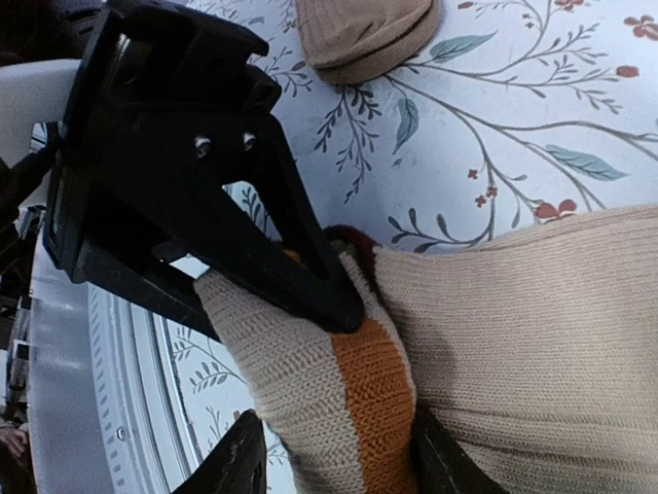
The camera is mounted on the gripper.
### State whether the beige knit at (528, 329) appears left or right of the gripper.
right

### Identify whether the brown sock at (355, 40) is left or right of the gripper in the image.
right

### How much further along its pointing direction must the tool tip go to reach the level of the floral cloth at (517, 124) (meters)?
approx. 0.051 meters

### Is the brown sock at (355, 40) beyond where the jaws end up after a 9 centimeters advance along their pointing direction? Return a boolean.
true

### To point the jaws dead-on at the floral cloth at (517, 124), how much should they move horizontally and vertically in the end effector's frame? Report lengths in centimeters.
right by 6.4 centimeters / up by 8.0 centimeters

